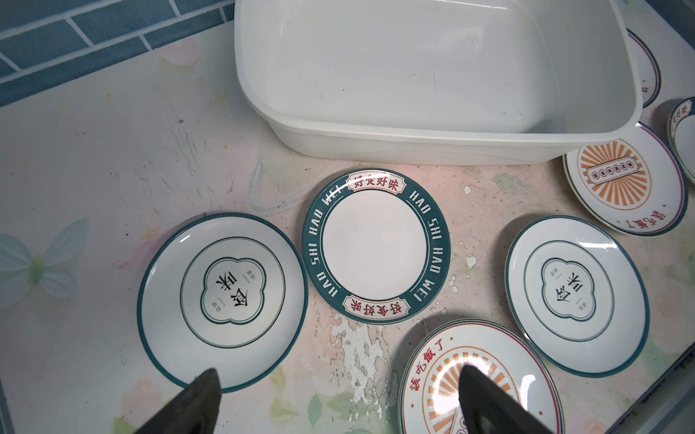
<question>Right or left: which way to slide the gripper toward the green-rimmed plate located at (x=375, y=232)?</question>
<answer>right</answer>
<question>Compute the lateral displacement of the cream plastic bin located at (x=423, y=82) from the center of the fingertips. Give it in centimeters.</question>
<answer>right 13.4 cm</answer>
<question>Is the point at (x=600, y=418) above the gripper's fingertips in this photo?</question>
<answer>no</answer>
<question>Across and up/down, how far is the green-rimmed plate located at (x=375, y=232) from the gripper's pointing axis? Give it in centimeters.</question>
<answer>right 5.0 cm; down 4.7 cm</answer>
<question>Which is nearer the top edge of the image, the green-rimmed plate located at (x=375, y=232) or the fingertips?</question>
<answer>the green-rimmed plate located at (x=375, y=232)</answer>
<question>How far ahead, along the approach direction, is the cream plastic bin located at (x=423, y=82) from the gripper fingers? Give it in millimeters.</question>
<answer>361 mm</answer>
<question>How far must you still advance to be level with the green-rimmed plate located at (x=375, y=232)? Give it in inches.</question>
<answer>8.5 in</answer>
